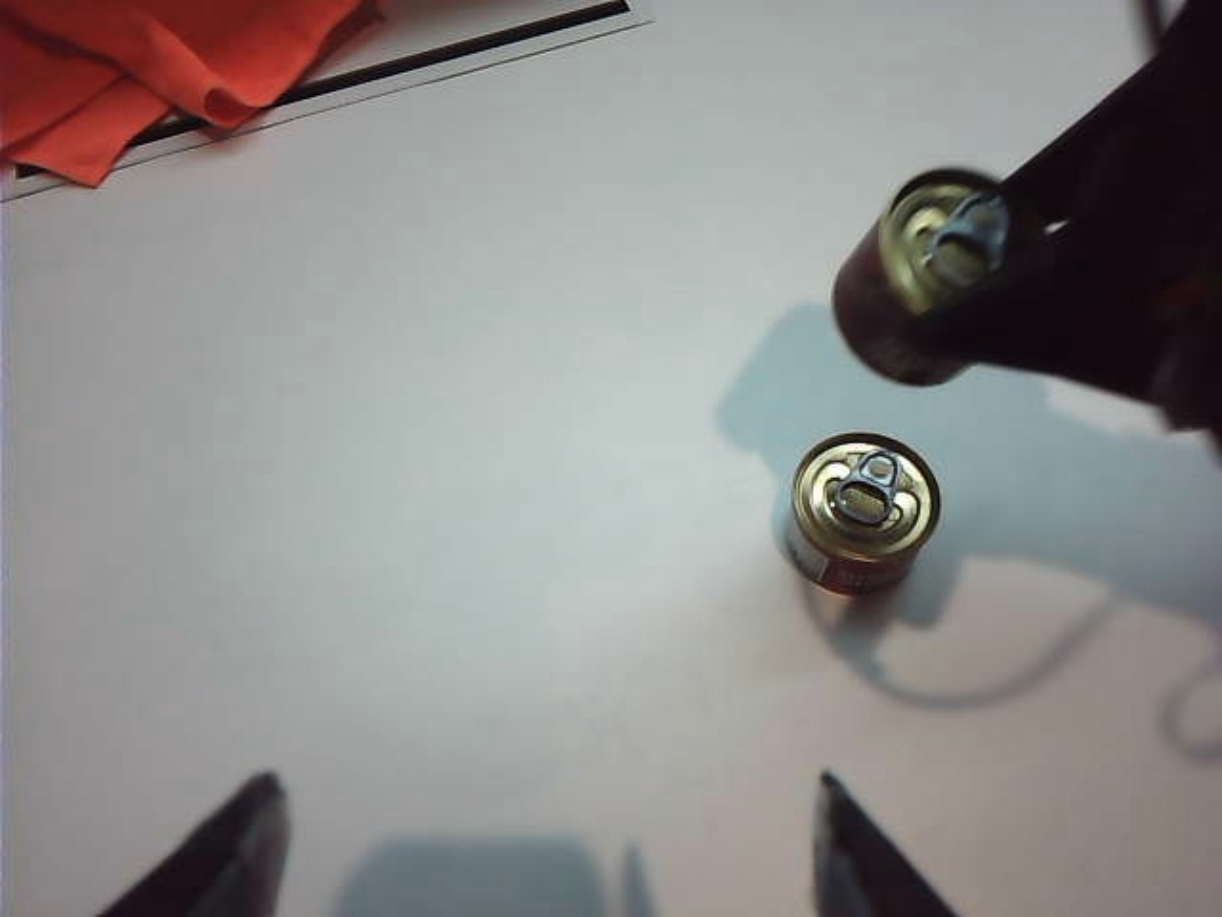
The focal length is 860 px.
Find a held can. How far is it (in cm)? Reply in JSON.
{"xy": [917, 268], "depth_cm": 24.0}
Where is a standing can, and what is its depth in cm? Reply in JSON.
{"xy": [863, 509], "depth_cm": 29.7}
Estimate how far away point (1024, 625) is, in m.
0.334
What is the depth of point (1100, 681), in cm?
32.1
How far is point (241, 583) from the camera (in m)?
0.365
